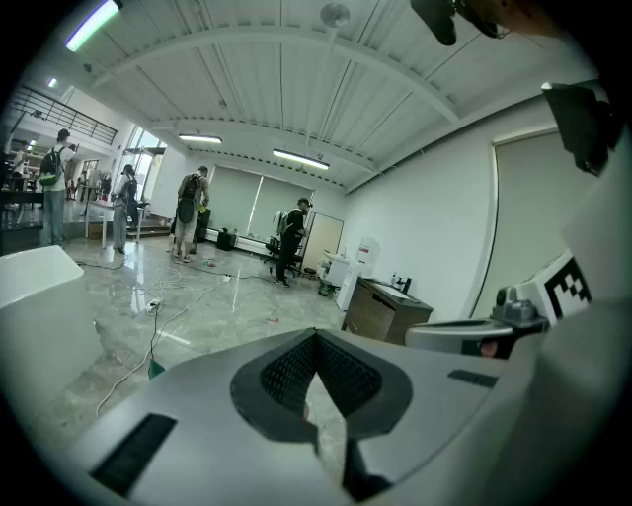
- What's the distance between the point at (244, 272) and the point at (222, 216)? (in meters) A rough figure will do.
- Close to 2.90 m.
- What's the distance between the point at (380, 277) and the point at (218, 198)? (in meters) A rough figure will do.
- Close to 5.40 m.
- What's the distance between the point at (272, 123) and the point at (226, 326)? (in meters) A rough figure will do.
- Close to 3.34 m.
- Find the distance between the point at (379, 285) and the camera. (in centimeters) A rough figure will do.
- 157 cm or so.
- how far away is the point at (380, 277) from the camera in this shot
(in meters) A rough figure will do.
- It's 2.16 m away.
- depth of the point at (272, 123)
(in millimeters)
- About 2215 mm.
